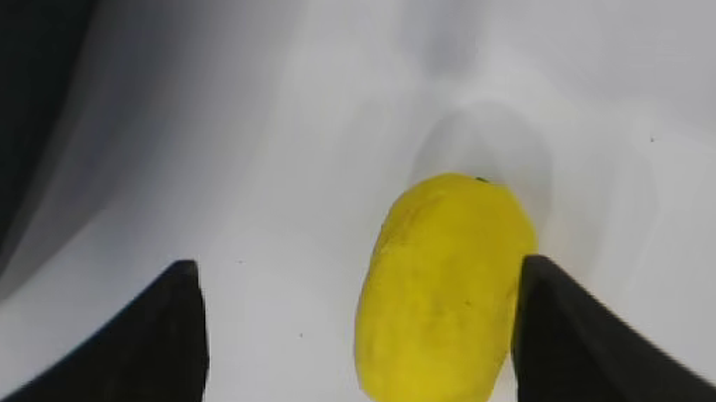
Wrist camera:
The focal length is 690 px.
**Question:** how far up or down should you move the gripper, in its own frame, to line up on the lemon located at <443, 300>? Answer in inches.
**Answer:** Down by 1.1 inches.

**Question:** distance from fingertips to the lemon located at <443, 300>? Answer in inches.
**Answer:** Around 2.2 inches.

